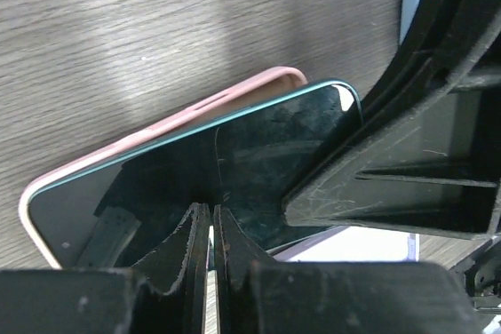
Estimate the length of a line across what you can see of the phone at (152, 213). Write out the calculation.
True size ≈ 12.3 cm
Endpoints: (47, 249), (312, 159)
Apparent size = sqrt((312 - 47)^2 + (249 - 159)^2) = 280 px
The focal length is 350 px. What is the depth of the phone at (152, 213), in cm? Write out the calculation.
Distance from the camera = focal length * true size / apparent size = 350 * 12.3 / 280 = 15.4 cm
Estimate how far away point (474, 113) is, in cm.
12.8
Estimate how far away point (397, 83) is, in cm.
14.2
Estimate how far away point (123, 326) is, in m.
0.033
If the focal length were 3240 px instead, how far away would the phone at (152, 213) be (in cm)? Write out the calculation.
Distance from the camera = focal length * true size / apparent size = 3240 * 12.3 / 280 = 142.3 cm
